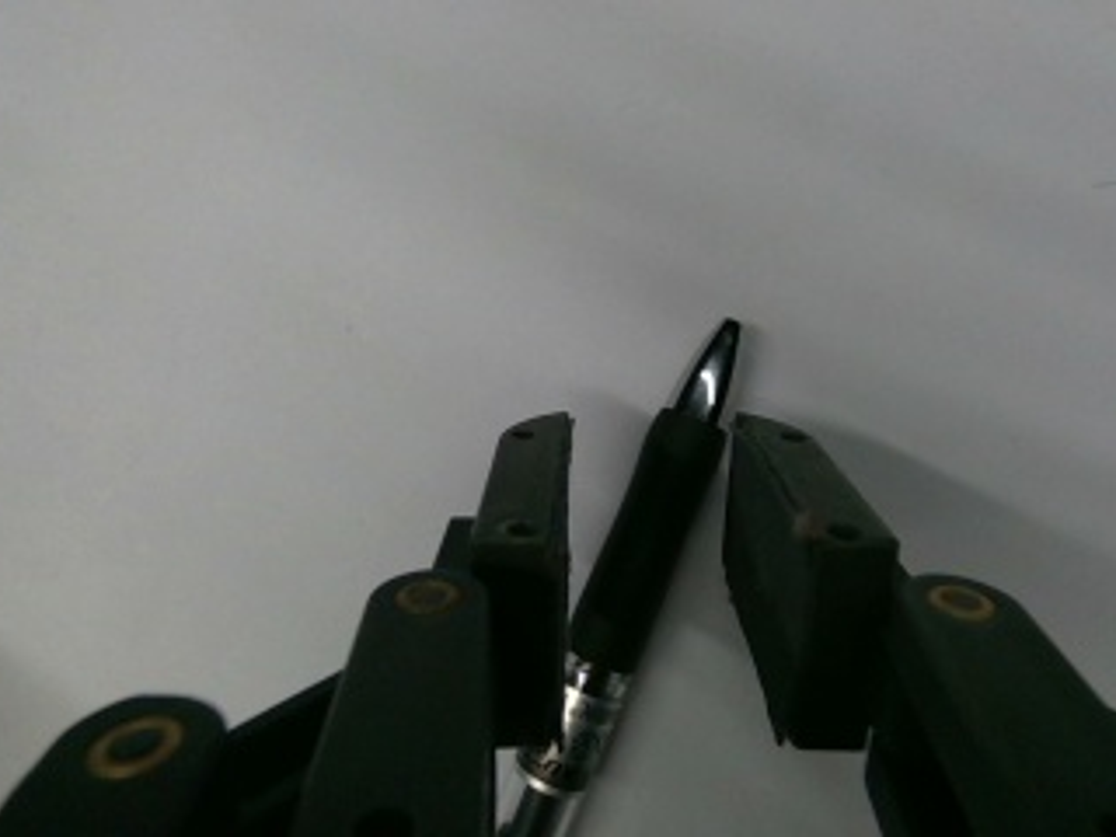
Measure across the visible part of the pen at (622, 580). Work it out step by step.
Actual size ≈ 1.1 cm
Edge pixels: (595, 570), (663, 597)
Apparent size = √((663 − 595)² + (597 − 570)²) = 73 px
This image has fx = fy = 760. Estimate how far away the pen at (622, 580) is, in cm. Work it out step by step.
Distance from the camera = focal length × actual size ÷ apparent size = 760 × 1.1 ÷ 73 = 11.5 cm
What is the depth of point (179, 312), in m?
0.138
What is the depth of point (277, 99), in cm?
13.9
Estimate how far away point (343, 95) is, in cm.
13.7
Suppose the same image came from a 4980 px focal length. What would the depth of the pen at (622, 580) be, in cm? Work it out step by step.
Distance from the camera = focal length × actual size ÷ apparent size = 4980 × 1.1 ÷ 73 = 75.0 cm
